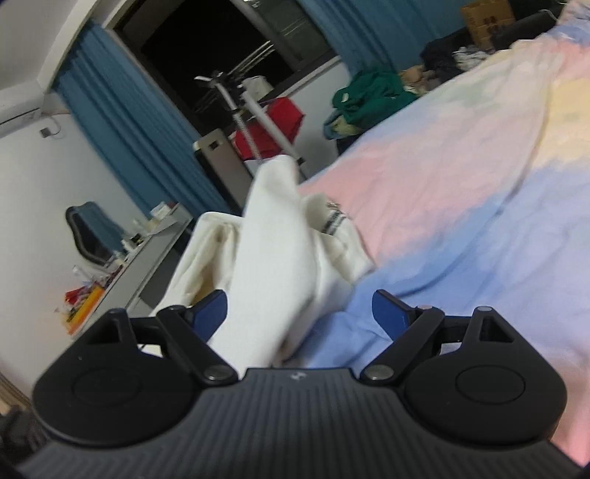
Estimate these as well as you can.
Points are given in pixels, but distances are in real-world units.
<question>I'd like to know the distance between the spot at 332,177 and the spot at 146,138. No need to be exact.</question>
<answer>1.9 m</answer>
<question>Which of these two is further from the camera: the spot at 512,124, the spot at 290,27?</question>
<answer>The spot at 290,27</answer>
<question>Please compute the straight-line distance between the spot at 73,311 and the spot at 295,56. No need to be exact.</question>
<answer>2.1 m</answer>
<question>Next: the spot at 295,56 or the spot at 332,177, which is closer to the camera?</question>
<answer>The spot at 332,177</answer>
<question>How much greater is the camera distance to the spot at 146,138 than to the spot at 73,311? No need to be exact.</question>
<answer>0.8 m</answer>
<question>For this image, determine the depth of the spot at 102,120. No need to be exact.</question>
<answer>1.7 m</answer>
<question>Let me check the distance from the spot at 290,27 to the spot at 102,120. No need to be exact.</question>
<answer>1.7 m</answer>
